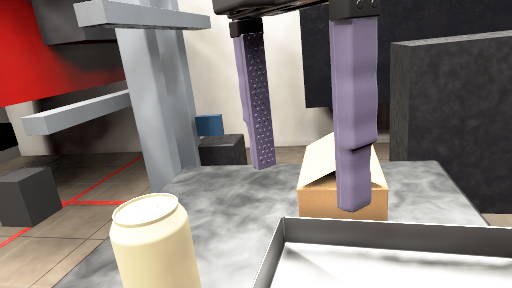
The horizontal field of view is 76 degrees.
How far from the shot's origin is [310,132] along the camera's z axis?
11.594 feet

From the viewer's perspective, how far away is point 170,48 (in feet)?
6.849

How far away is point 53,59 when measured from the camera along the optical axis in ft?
6.698

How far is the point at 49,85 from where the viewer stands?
200.5 cm

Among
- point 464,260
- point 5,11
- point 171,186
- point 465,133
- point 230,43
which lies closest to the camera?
point 464,260

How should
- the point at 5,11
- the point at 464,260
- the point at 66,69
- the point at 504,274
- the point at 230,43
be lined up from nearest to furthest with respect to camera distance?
the point at 504,274
the point at 464,260
the point at 5,11
the point at 66,69
the point at 230,43

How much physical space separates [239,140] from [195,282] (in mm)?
2072

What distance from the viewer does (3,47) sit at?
1735 mm

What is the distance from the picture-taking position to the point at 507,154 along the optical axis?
49.56 inches

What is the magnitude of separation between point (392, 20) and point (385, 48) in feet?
0.664

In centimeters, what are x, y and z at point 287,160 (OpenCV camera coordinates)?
(30.8, 16.1, 319.8)

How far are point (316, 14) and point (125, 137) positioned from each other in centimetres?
275.2

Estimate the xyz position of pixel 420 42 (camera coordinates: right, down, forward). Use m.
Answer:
(0.681, -0.420, 1.353)

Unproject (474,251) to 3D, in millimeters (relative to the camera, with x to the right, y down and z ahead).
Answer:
(295, 145, 442)

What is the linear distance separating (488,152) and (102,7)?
1.544 m

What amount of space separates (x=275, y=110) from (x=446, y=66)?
2385mm

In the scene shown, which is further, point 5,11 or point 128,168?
point 128,168

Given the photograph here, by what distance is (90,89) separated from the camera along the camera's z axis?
3.963 m

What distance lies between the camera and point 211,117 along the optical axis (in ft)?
7.239

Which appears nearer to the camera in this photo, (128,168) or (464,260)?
(464,260)

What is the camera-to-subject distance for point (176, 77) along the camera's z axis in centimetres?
214.0

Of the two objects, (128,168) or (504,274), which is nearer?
(504,274)

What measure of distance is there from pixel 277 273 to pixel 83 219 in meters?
2.450
